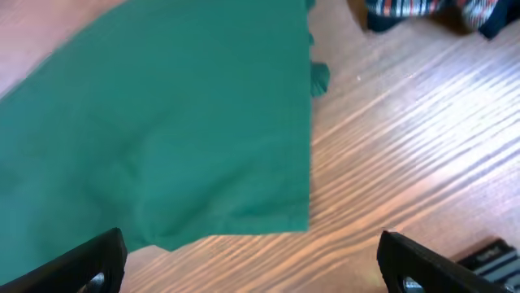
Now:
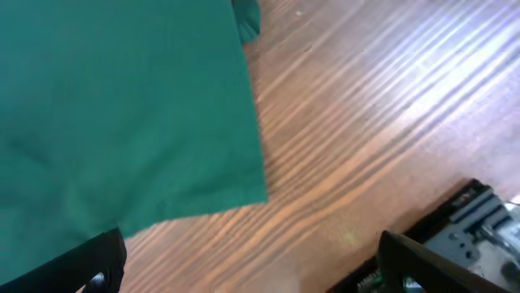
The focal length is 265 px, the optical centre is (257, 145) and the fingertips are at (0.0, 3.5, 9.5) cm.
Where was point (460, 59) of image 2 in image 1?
[497, 130]
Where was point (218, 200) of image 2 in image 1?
[264, 223]
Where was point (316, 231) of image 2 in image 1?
[344, 264]
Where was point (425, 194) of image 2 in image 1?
[451, 245]
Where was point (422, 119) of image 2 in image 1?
[456, 177]
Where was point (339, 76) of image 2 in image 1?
[386, 131]
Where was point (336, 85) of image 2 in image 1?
[382, 139]
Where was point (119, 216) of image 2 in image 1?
[177, 226]
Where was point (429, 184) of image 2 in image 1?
[455, 237]
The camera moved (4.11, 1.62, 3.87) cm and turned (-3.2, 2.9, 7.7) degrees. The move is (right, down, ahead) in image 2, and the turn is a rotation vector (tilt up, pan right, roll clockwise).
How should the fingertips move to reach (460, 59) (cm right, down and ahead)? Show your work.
In image 1: (497, 130)
Lens distortion: small
With the camera's turn undone = (497, 130) rotated by (3.2, -2.9, -7.7) degrees = (470, 86)
Parallax in y = 86 - 59 = 27 px
Pixels from centre = 86 - 145 = -59 px
Depth = (focal length * move down - pixels from centre * move ahead) / parallax = (265 * 1.62 - (-59) * 3.87) / 27 = (429.3 - (-228.33)) / 27 = 657.63 / 27 = 24.4 cm
Right of the camera ~ 19.0 cm
Down from the camera ~ -8.0 cm
Offset = (right, down, depth) - fingertips = (19.0, -8.0, 24.4) - (0.0, 3.5, 9.5) = (19.0, -11.5, 14.9) cm
Between the fingers? no
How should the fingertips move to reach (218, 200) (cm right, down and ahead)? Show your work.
In image 1: (264, 223)
Lens distortion: small
With the camera's turn undone = (264, 223) rotated by (3.2, -2.9, -7.7) degrees = (260, 206)
Parallax in x = 260 - 218 = 42 px
Pixels from centre = 260 - 257 = 3 px
Depth = (focal length * move right - pixels from centre * move ahead) / parallax = (265 * 4.11 - 3 * 3.87) / 42 = (1089.15 - 11.61) / 42 = 1077.54 / 42 = 25.7 cm
Right of the camera = (x - centre x) * depth / focal length = (218 - 257) * 25.7 / 265 = -3.8 cm
Down from the camera = (y - centre y) * depth / focal length = (200 - 145) * 25.7 / 265 = 5.3 cm
Offset = (right, down, depth) - fingertips = (-3.8, 5.3, 25.7) - (0.0, 3.5, 9.5) = (-3.8, 1.8, 16.2) cm
Between the fingers? no
